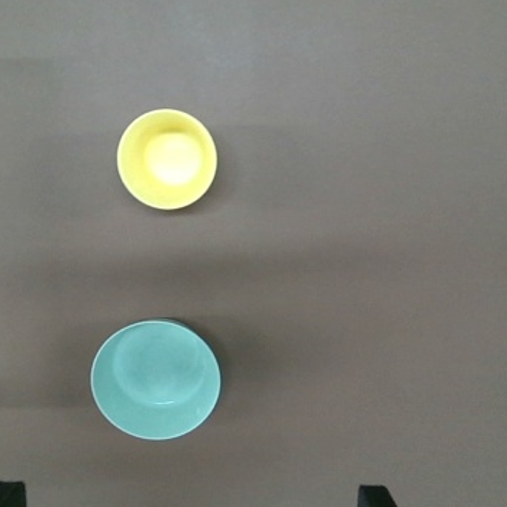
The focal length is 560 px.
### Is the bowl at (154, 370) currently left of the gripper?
Yes

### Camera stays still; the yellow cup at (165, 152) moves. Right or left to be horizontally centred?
right

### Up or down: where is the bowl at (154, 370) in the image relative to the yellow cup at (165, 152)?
down

